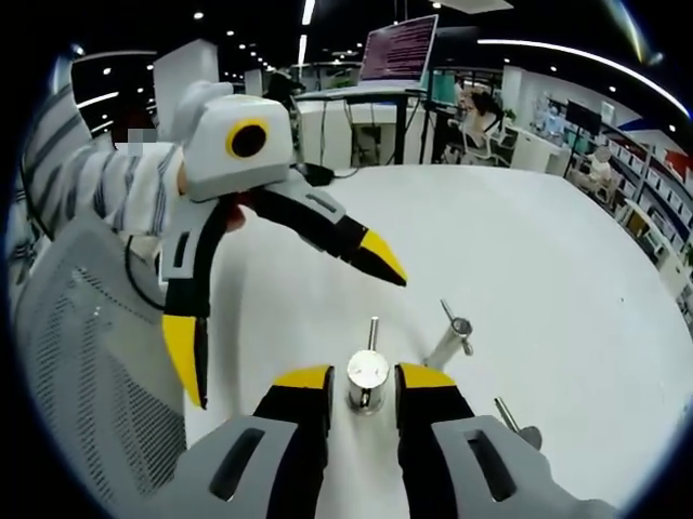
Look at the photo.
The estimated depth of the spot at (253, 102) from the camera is 9.8 cm.
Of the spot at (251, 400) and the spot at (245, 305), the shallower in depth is the spot at (251, 400).
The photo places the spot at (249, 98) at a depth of 10.3 cm.
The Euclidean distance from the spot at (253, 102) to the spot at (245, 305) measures 17.2 cm.
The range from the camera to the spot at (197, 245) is 11.0 cm.
